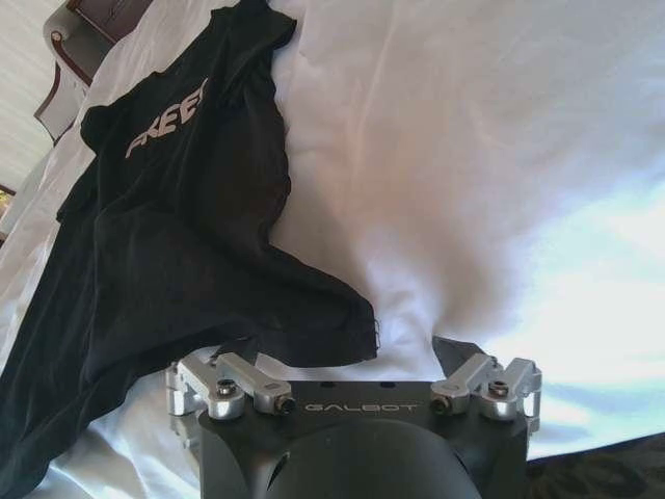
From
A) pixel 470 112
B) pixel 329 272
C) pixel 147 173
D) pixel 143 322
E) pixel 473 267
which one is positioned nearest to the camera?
pixel 473 267

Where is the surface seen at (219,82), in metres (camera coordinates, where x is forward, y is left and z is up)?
(0.488, 0.130, 0.205)

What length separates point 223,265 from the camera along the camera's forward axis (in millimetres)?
293

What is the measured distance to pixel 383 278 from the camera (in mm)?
239

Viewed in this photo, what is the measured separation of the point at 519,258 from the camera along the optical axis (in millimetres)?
198

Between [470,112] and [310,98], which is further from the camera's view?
[310,98]

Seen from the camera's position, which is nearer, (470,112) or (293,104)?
(470,112)

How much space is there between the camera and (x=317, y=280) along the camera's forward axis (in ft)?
0.81

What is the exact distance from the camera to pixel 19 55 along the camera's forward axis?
10.367 ft

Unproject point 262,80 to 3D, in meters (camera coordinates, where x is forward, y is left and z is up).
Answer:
(0.431, 0.069, 0.183)

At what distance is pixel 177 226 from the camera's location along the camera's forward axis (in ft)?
1.12

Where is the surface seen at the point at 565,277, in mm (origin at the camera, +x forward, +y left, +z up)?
(187, -110, -11)

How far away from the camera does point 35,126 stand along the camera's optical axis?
11.642 feet

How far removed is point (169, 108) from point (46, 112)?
3651mm

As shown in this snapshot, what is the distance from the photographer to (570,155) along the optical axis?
0.19 metres

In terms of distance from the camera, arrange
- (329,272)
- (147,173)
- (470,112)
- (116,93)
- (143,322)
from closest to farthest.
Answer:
(470,112)
(329,272)
(143,322)
(147,173)
(116,93)

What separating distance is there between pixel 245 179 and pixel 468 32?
20.2 cm

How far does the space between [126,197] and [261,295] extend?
1.050 feet

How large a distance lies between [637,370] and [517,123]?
0.13 meters

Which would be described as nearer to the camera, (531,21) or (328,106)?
(531,21)

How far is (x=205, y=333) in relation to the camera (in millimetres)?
291

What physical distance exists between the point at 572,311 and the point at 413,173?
0.11m

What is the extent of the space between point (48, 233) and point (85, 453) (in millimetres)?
597
